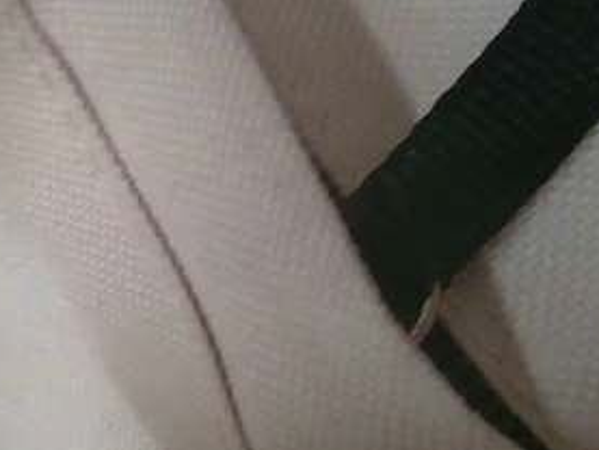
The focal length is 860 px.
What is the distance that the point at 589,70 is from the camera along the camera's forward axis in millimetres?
77

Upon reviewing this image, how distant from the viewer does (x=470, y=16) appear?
7.9cm

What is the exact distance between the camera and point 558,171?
0.080m

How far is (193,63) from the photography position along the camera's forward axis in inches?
2.80
